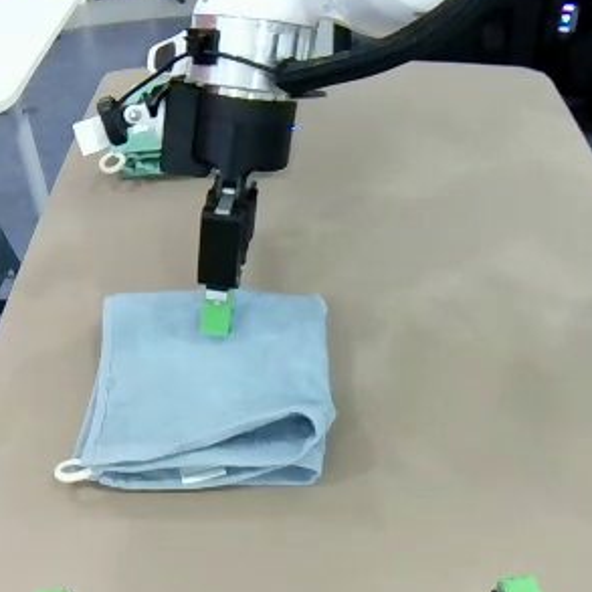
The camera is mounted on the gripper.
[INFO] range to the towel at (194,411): 20.7 inches.
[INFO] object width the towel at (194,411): 6.9 inches.
